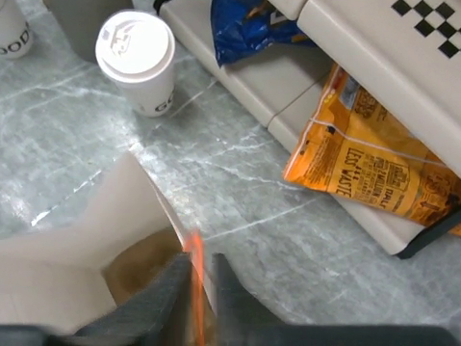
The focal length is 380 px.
(1) How much jaw opening does the lid at <134, 45> require?
Solution: ~7.9cm
(2) Let me know the depth of the lid at <134, 45>.
Solution: ~41.6cm
